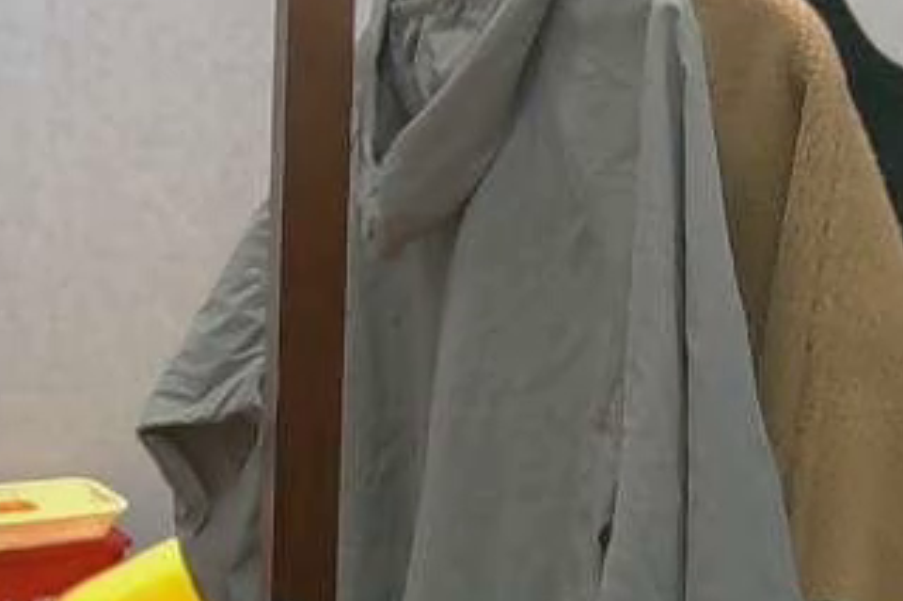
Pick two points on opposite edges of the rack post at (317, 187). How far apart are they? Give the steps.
Real span ≈ 4.5 cm
Edges: (272, 186), (348, 189)
Span in the image = √((348 - 272)² + (189 - 186)²) = 76 px
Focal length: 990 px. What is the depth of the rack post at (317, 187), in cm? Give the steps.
Depth = focal length × real span / span in the image = 990 × 4.5 / 76 = 58.6 cm
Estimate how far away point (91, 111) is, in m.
1.710
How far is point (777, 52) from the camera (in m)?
0.433
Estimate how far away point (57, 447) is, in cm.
169.8
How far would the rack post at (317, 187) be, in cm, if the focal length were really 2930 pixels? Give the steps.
Depth = focal length × real span / span in the image = 2930 × 4.5 / 76 = 173.5 cm
